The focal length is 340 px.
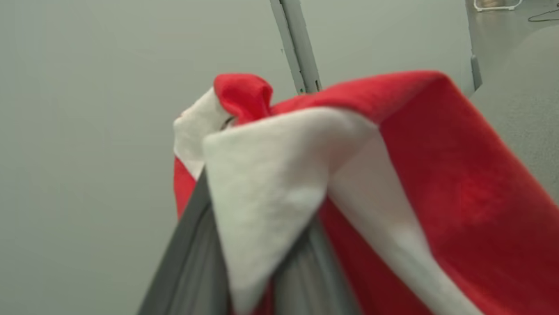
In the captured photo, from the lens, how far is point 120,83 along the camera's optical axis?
0.480 metres

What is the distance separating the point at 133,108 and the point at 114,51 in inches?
3.62

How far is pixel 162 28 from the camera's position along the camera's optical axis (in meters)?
0.514

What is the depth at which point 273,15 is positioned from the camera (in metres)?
0.683

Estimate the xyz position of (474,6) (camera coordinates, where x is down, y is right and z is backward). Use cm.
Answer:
(-149.3, 193.5, -334.5)

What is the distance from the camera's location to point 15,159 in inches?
15.76

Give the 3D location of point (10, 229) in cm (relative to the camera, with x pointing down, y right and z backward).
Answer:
(9.8, -35.1, -41.2)

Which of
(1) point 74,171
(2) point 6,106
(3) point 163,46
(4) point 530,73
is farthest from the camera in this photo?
(4) point 530,73

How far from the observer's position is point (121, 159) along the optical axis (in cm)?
50.5

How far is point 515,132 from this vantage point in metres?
0.637

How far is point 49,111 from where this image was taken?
0.418m

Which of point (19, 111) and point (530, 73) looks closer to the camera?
point (19, 111)

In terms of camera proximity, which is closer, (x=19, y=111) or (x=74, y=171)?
(x=19, y=111)

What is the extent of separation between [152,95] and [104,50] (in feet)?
0.330

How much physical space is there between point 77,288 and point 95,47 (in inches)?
14.07

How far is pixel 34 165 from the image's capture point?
41.8 centimetres

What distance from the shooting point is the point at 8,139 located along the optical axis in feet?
1.278

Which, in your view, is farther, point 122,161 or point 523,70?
point 523,70

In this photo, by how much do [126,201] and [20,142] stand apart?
17.7 cm

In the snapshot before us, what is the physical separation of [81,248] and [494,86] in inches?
36.85

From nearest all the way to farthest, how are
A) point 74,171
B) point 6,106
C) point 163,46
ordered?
point 6,106 → point 74,171 → point 163,46

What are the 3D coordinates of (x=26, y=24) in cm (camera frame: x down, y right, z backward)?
(-16.8, -32.4, -37.4)

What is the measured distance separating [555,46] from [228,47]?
920 millimetres
